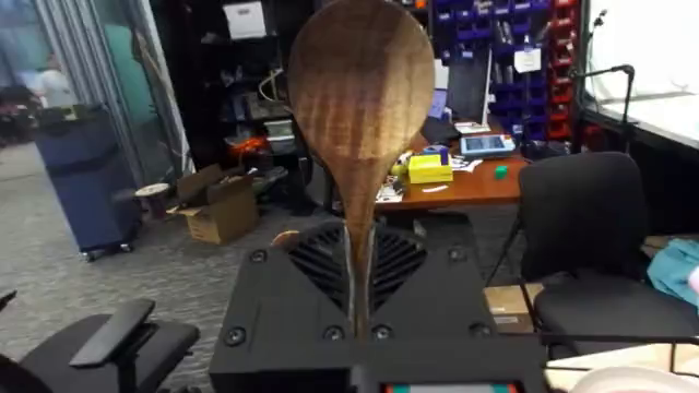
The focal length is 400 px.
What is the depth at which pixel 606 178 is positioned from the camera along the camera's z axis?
1.288m

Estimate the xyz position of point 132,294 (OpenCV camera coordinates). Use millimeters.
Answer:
(-1419, 664, 2557)

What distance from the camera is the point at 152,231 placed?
3454 mm

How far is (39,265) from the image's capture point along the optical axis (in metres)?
3.045

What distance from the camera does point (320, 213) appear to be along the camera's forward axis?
353.5 cm

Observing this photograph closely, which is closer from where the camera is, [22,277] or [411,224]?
[411,224]

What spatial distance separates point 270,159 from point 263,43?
113.9 centimetres

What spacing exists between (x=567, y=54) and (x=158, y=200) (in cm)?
388.2

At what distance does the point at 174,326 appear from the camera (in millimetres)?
1330

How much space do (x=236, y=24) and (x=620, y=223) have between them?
3.461 metres

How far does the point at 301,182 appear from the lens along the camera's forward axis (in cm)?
400.7

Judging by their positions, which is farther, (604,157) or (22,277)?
(22,277)

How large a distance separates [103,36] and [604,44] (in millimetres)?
3822

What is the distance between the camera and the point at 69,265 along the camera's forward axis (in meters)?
2.998

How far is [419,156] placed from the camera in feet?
5.567

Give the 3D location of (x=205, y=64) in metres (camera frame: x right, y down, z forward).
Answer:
(-1.428, -1.211, 3.844)

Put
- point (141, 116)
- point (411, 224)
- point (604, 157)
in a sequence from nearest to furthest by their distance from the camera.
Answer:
1. point (604, 157)
2. point (411, 224)
3. point (141, 116)
